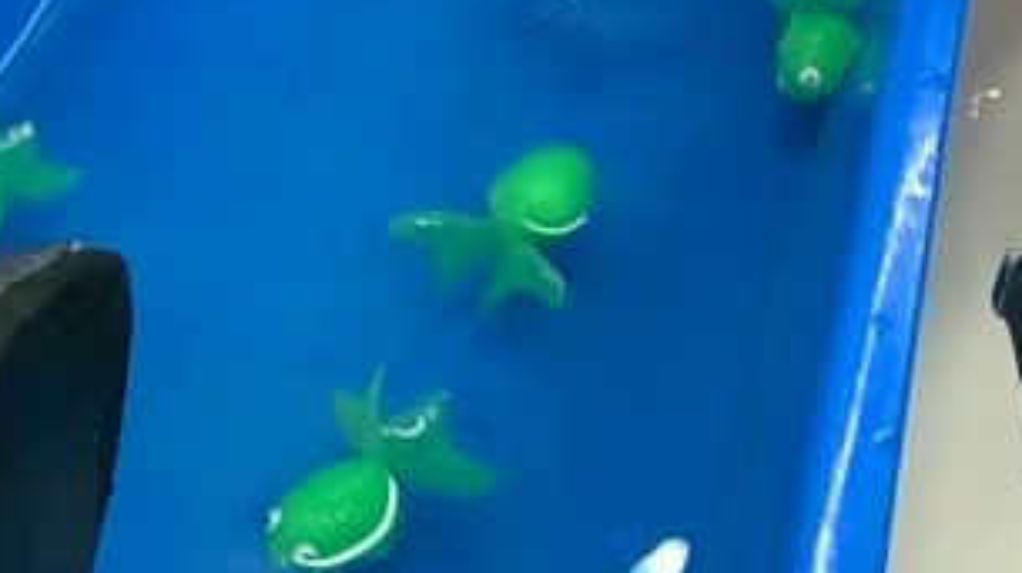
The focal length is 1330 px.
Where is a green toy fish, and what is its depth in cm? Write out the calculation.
Pixel: (336, 521)
Edge pixels: (265, 537), (443, 422)
Apparent span = √((443 − 265)² + (537 − 422)²) = 212 px
True span ≈ 3.5 cm
Depth = focal length × true span ÷ apparent span = 1330 × 3.5 ÷ 212 = 22.0 cm
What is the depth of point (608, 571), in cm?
21.0
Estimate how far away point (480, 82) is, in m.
0.28
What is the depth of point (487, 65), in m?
0.28
